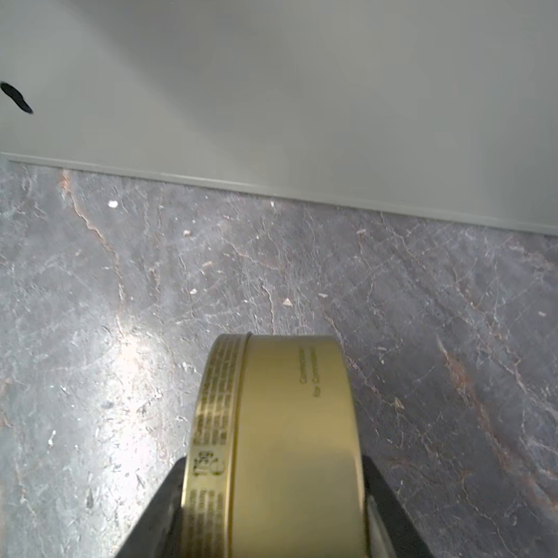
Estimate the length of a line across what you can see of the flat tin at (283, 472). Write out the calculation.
Real size ~ 4.1 cm
Edge pixels: (185, 472), (362, 472)
Size in the image = 362 - 185 = 177 px
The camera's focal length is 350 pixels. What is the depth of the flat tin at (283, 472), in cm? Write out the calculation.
Depth = focal length * real size / size in the image = 350 * 4.1 / 177 = 8.1 cm
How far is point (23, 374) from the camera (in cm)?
24.2
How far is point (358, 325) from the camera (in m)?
0.23
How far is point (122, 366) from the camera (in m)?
0.24
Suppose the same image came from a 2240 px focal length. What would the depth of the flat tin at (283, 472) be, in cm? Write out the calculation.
Depth = focal length * real size / size in the image = 2240 * 4.1 / 177 = 51.9 cm
